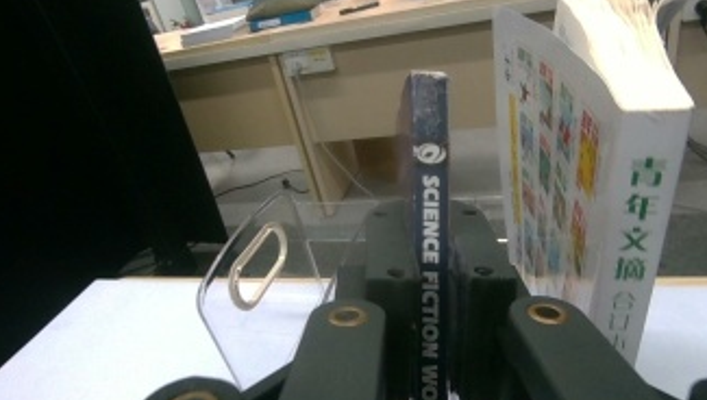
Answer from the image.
[INFO] point (377, 64) vs point (534, 11) nearer camera: point (534, 11)
[INFO] point (138, 94) distance to camera (m): 1.4
[INFO] depth of point (240, 272) (m): 0.3
